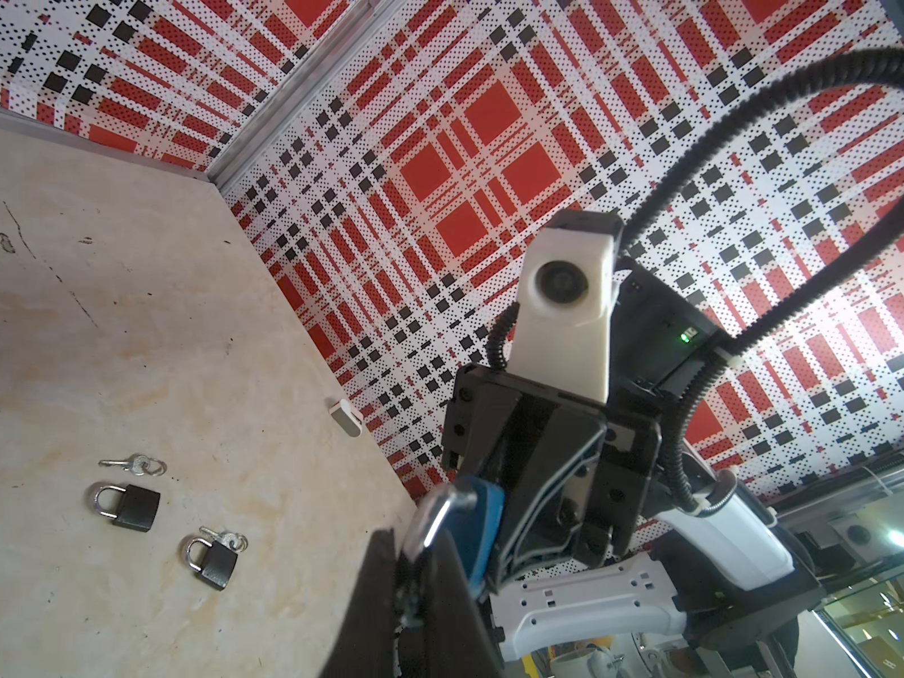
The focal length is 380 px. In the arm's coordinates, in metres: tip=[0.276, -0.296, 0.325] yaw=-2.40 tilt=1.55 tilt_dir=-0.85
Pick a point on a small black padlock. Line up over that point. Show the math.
Small black padlock: at (214, 570)
Going straight down, the gripper lands: below the image
Gap right in the image ≈ 0.081 m
Gap up in the image ≈ 0.160 m
Image right, in the arm's axes = (cos(yaw), sin(yaw)) = (cos(-2.40), sin(-2.40)) = (-0.737, -0.675)
Image up, in the arm's axes = (-sin(yaw), cos(yaw)) = (0.675, -0.737)
Move = gap right × image right + gap up × image up = 0.081 × (-0.737, -0.675) + 0.160 × (0.675, -0.737) = (0.048, -0.173) m
Target = tip + move = (0.276, -0.296) + (0.048, -0.173) = (0.324, -0.469) m
Length of the move = √(0.048² + (-0.173)²) = 0.180 m
Lined up to begin with (within 0.02 m)? 0.180 ≥ 0.02, so no
